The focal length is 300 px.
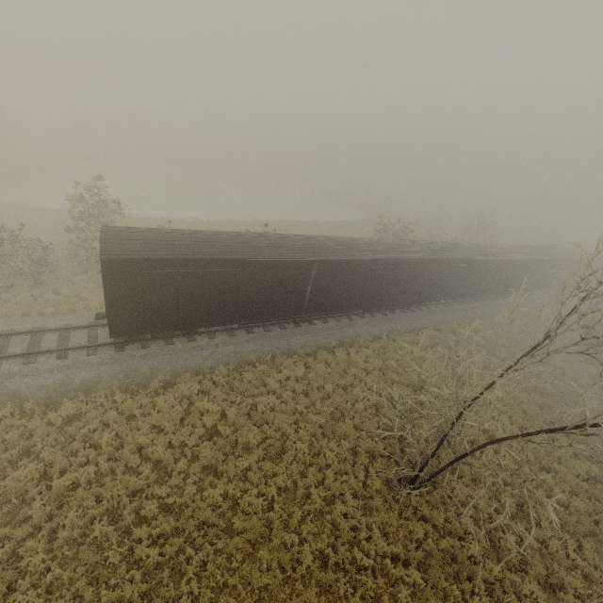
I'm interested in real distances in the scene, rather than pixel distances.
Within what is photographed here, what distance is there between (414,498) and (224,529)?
258 inches

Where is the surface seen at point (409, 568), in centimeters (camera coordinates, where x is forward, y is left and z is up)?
(906, -324, -803)

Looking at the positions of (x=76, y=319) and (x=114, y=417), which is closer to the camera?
(x=114, y=417)

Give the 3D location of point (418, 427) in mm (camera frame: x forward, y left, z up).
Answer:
(14000, -5447, -5841)

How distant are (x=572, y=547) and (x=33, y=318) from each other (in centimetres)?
2418

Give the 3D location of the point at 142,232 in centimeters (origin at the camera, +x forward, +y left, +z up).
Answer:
(1297, 683, 298)

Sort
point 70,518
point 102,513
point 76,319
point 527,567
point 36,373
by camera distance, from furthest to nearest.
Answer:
1. point 76,319
2. point 36,373
3. point 527,567
4. point 102,513
5. point 70,518

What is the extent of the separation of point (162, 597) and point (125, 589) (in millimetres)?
1012

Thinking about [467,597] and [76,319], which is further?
[76,319]

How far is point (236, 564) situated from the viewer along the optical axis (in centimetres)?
836

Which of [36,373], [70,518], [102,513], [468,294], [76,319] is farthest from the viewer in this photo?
[468,294]

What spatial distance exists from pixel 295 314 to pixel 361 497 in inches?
360

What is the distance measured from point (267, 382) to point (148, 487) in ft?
19.6

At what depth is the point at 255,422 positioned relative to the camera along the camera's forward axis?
12578mm

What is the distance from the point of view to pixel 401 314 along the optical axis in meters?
22.8

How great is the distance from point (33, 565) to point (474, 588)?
1207 centimetres

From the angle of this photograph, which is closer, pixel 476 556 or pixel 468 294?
pixel 476 556

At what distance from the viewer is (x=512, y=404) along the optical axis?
53.8 ft

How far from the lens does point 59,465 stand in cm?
945

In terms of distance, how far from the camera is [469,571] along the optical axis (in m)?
9.30

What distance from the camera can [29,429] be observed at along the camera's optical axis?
1041 centimetres

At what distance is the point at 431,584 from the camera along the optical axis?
869 cm
